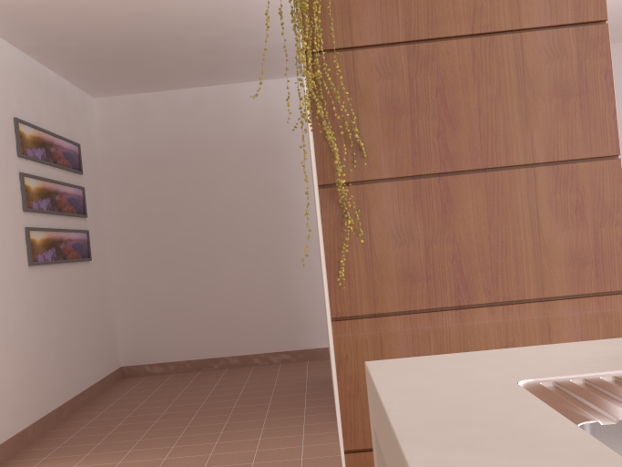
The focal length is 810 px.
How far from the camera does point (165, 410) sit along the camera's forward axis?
17.7 ft

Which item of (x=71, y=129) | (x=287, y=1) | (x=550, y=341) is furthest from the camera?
(x=71, y=129)

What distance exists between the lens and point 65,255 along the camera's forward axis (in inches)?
230

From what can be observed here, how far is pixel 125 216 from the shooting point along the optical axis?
7154 mm

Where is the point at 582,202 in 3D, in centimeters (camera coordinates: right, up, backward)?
(80, 9, -242)

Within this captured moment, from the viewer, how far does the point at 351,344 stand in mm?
2419

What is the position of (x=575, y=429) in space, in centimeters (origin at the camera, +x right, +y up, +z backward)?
(30, -22, -91)

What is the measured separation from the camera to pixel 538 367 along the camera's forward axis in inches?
52.1

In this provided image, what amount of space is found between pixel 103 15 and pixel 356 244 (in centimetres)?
304

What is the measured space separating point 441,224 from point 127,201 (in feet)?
16.9

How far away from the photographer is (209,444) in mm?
4339

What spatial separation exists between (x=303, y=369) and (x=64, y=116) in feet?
9.08

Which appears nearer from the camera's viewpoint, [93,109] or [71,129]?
[71,129]

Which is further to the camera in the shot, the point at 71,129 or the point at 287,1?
the point at 71,129

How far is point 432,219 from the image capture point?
2422mm

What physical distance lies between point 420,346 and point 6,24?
11.6 feet

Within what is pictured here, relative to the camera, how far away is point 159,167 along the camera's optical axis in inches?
282

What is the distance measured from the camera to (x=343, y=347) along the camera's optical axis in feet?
7.94

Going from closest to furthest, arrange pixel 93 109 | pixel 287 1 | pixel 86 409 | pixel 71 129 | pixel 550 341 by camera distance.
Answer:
pixel 550 341 → pixel 287 1 → pixel 86 409 → pixel 71 129 → pixel 93 109

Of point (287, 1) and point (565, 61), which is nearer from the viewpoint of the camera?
point (565, 61)

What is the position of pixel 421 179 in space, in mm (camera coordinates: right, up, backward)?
(328, 161, -2424)

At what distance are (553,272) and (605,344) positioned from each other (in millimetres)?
946

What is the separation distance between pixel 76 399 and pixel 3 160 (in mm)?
1872
